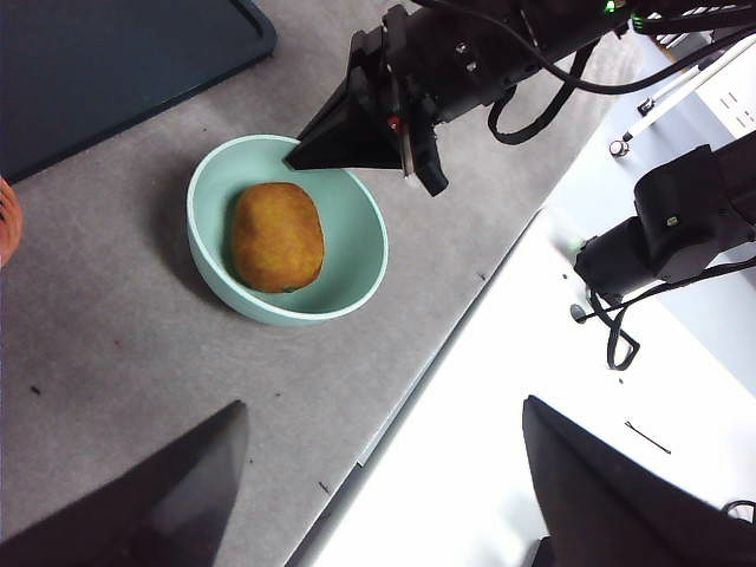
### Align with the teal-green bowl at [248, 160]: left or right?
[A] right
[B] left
B

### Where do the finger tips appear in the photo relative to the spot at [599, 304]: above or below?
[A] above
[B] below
B

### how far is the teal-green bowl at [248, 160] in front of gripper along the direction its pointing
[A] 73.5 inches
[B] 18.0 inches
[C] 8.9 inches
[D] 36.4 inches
C

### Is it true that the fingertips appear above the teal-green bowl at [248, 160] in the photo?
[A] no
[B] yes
A

